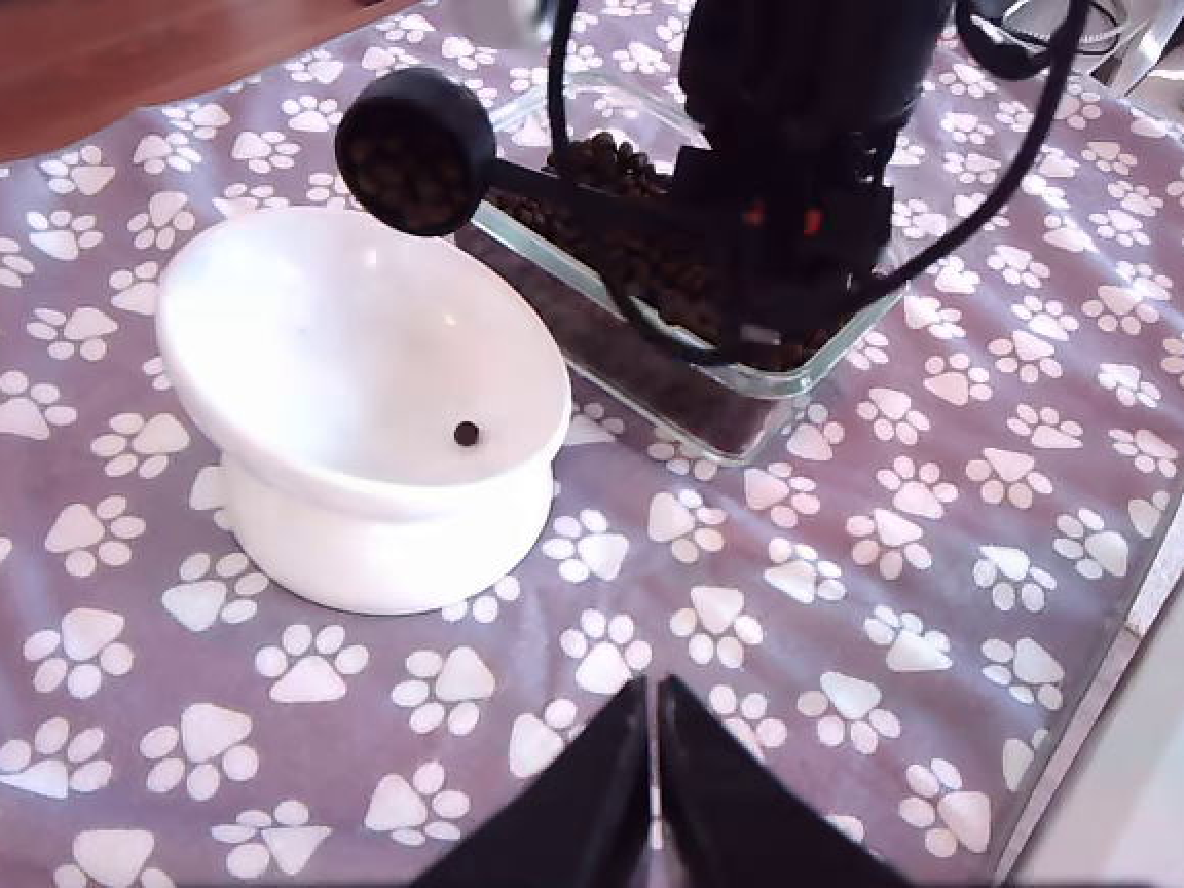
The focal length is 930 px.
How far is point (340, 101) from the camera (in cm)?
49.6
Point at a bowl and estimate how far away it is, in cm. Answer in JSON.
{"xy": [342, 350], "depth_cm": 33.3}
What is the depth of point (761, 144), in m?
0.232
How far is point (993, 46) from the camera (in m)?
0.235
